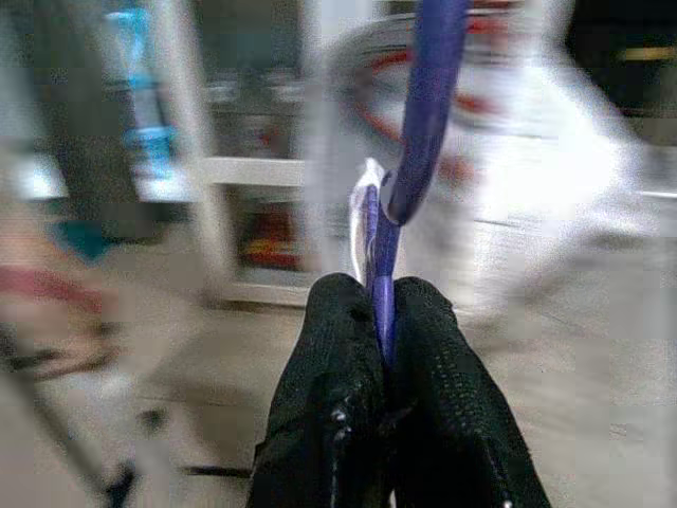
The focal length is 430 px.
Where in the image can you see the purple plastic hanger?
(418, 127)

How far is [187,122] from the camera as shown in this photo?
0.883m

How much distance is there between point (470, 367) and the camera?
0.209 feet

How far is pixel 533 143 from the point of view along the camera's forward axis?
263 mm

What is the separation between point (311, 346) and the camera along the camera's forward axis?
68 mm

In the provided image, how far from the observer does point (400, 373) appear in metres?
0.069

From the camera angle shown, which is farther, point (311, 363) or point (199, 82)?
point (199, 82)

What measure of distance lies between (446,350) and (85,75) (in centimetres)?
123.9

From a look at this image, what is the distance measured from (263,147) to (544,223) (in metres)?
0.743

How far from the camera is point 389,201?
0.221 ft

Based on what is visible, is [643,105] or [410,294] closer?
[410,294]

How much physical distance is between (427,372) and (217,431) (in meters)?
0.952

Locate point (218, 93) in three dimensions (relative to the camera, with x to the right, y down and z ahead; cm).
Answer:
(-25.2, -31.9, 87.0)

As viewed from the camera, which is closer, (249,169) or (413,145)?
(413,145)

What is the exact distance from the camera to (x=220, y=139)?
0.916 m

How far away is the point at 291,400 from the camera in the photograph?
0.061 m

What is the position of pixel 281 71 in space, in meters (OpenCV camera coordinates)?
(-0.117, -0.350, 0.837)

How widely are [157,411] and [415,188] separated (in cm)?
103.1
